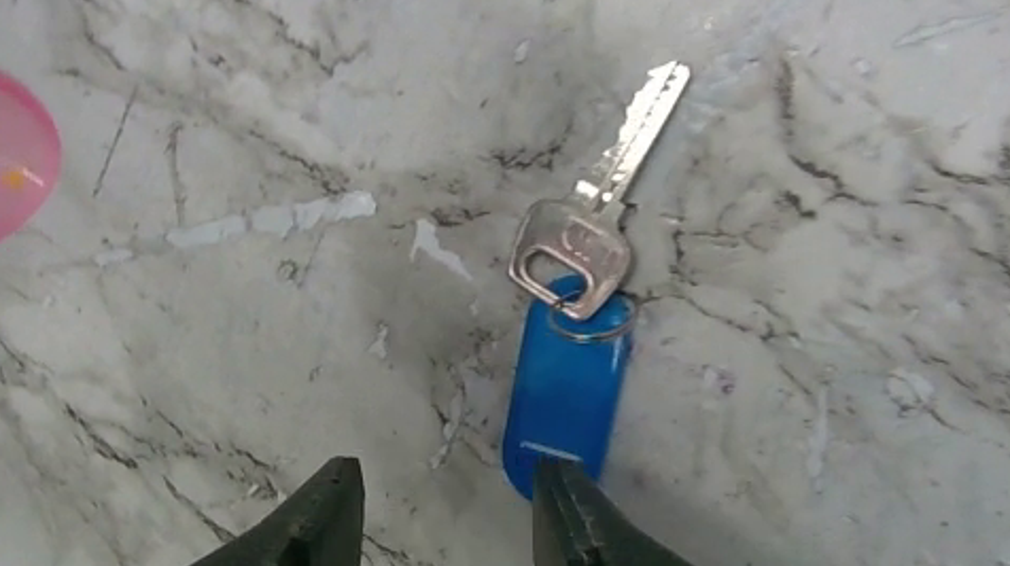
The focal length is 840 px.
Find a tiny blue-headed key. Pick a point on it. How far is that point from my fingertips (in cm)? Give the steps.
Where the fingertips would meet: at (447, 473), depth ~ 14.9 cm
Tiny blue-headed key: at (573, 361), depth ~ 16.9 cm
Forward = object depth - fingertip depth = 16.9 - 14.9 = 2.0 cm
Right of the fingertips ~ 2.5 cm
Down from the fingertips ~ -2.0 cm
Total distance = sqrt(forward**2 + right**2 + down**2) = sqrt(2.0**2 + 2.5**2 + (-2.0)**2) = 3.8 cm
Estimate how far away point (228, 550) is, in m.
0.101
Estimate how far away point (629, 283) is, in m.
0.166
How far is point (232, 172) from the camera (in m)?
0.204
